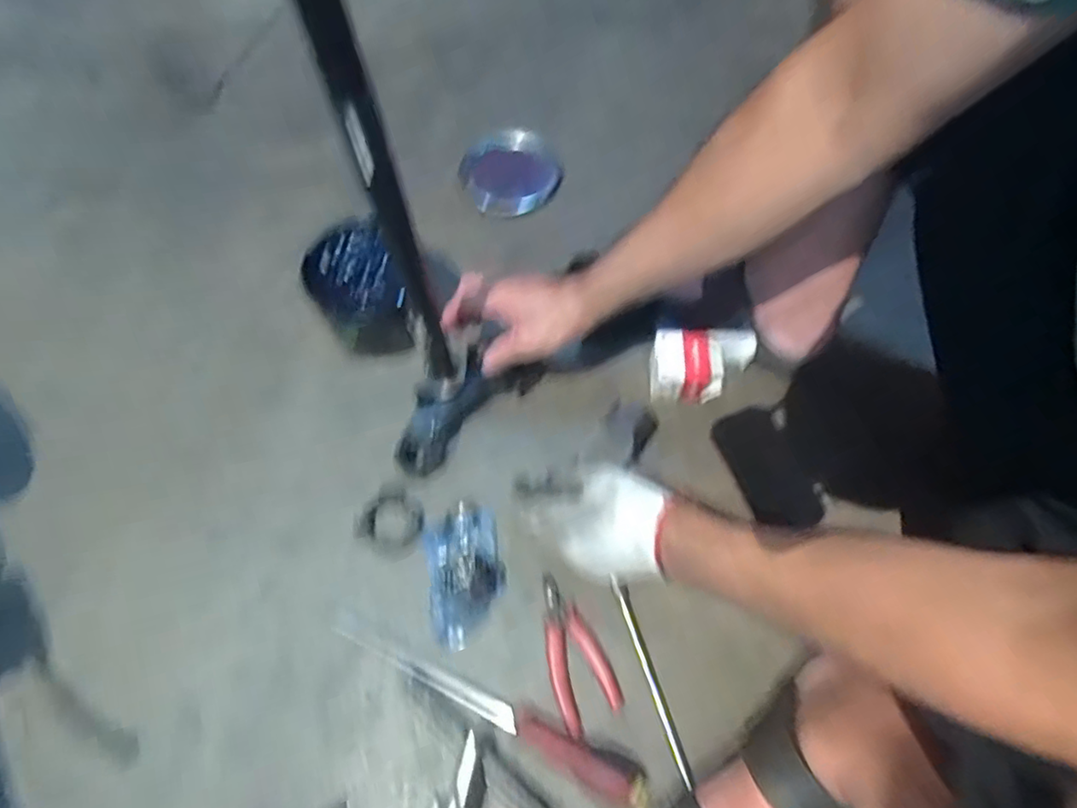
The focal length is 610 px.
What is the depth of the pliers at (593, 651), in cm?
54.8
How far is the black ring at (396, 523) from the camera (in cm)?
59.7
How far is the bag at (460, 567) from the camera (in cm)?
56.8
